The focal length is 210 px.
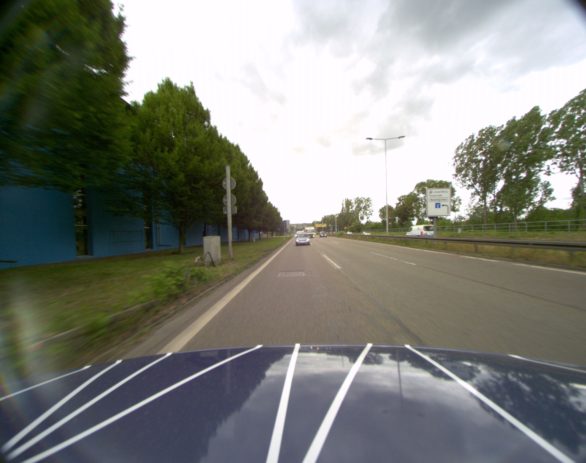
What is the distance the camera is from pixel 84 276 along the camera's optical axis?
961 centimetres

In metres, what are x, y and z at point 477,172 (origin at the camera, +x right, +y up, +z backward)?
(32.25, 10.21, -36.69)

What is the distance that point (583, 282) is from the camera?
5789 millimetres

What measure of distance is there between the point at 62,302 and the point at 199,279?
3176 mm

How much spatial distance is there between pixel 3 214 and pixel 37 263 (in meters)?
3.02

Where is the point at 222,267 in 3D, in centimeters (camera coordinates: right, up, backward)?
(-366, -189, -1118)

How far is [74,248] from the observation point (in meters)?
14.8

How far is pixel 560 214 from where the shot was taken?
29483 mm

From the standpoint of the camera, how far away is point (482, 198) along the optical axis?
36063 millimetres

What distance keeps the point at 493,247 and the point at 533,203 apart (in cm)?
3864

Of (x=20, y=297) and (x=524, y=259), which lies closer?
(x=20, y=297)

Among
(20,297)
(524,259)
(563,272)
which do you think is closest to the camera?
(20,297)

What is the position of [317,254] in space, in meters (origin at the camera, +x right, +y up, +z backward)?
(1.91, -1.80, -16.22)

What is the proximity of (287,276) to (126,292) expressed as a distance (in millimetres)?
5214

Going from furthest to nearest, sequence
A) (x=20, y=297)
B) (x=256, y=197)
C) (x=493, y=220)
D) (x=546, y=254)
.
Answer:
(x=493, y=220) → (x=256, y=197) → (x=546, y=254) → (x=20, y=297)

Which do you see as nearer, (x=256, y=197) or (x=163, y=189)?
(x=163, y=189)

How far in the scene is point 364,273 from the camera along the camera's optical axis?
27.9 feet

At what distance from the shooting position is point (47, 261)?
13276 millimetres

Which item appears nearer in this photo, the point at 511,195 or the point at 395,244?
the point at 395,244

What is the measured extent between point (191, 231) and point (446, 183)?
53742 millimetres

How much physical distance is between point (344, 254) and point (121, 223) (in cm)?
1901

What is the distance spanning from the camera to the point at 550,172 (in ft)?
85.9

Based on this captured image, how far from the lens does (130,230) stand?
19771mm
